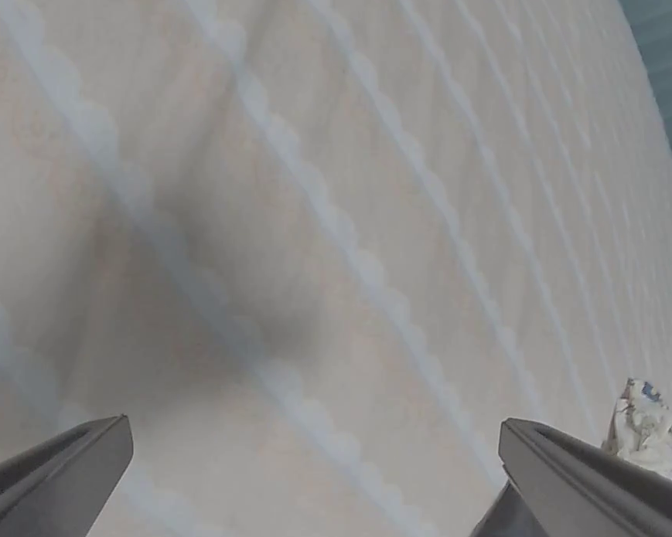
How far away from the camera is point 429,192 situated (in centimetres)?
25.1

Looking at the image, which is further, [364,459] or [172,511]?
[364,459]

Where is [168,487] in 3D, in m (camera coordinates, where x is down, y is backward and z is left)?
(0.094, -0.151, 0.069)

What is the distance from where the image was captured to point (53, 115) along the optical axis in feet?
0.408

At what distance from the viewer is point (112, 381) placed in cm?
14.0

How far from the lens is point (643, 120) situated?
2.393 ft

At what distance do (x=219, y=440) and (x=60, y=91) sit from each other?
6.27 inches

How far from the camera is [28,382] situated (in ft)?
0.395

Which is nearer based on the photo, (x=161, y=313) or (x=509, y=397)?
(x=161, y=313)

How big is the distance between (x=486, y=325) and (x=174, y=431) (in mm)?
223

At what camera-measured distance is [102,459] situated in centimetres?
7.6

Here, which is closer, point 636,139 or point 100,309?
point 100,309

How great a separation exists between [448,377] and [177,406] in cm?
17.4

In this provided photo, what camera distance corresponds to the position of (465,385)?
0.271 meters

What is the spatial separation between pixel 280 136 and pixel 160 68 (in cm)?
6.4

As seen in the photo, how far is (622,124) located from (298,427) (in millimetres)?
720

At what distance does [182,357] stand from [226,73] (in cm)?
12.8

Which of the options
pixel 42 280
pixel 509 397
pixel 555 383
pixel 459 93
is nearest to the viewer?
pixel 42 280

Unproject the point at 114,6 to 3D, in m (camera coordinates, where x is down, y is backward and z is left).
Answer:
(-0.111, -0.135, 0.094)

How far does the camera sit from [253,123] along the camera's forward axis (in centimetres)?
17.7

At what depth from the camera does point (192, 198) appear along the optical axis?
0.525ft

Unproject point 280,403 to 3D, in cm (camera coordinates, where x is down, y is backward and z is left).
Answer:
(6.4, -18.5, 2.6)

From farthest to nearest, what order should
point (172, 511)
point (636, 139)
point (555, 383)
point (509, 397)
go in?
point (636, 139), point (555, 383), point (509, 397), point (172, 511)
